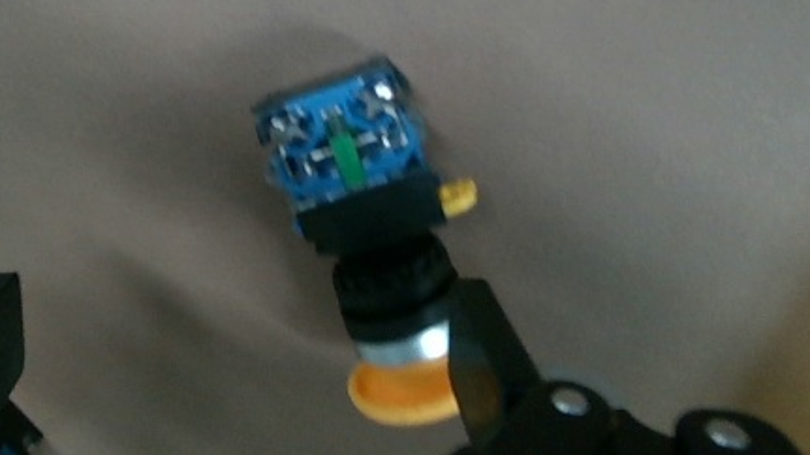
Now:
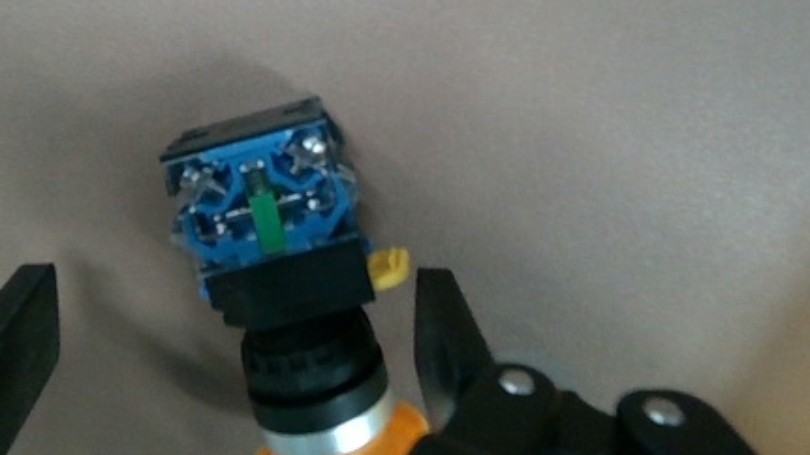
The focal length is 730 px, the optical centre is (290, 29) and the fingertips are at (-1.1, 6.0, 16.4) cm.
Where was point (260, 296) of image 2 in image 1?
[346, 226]
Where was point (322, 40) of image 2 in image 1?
[384, 3]
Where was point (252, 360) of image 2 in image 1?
[343, 282]
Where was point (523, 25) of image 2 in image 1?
out of view
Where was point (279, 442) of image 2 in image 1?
[372, 353]
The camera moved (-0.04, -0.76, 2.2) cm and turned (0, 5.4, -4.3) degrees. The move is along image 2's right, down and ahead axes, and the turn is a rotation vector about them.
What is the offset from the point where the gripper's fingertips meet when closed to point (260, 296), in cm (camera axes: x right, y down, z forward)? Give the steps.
Same point in image 1: (346, 226)
Lens distortion: small
With the camera's turn undone = (346, 226) rotated by (0, -5.4, 4.3) degrees = (262, 227)
Disparity in y = 227 - 296 = -69 px
Pixels from centre = 227 - 29 = 198 px
Depth = (focal length * move down - pixels from centre * move ahead) / disparity = (730 * (-0.76) - 198 * 2.2) / (-69) = (-554.8 - 435.6) / (-69) = -990.4 / (-69) = 14.4 cm
Right of the camera = (x - centre x) * depth / focal length = (260 - 290) * 14.4 / 730 = -0.6 cm
Down from the camera = (y - centre y) * depth / focal length = (296 - 29) * 14.4 / 730 = 5.3 cm
Offset = (right, down, depth) - fingertips = (-0.6, 5.3, 14.4) - (-1.1, 6.0, 16.4) = (0.5, -0.7, -2.0) cm
Between the fingers? yes
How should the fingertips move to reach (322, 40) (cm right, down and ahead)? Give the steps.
Same point in image 1: (384, 3)
Lens distortion: small
With the camera's turn undone = (384, 3) rotated by (0, -5.4, 4.3) degrees = (316, 8)
Disparity in y = 8 - 40 = -32 px
Pixels from centre = 8 - 29 = -21 px
Depth = (focal length * move down - pixels from centre * move ahead) / disparity = (730 * (-0.76) - (-21) * 2.2) / (-32) = (-554.8 - (-46.2)) / (-32) = -508.6 / (-32) = 15.9 cm
Right of the camera = (x - centre x) * depth / focal length = (322 - 290) * 15.9 / 730 = 0.7 cm
Down from the camera = (y - centre y) * depth / focal length = (40 - 29) * 15.9 / 730 = 0.2 cm
Offset = (right, down, depth) - fingertips = (0.7, 0.2, 15.9) - (-1.1, 6.0, 16.4) = (1.8, -5.8, -0.5) cm
Between the fingers? no
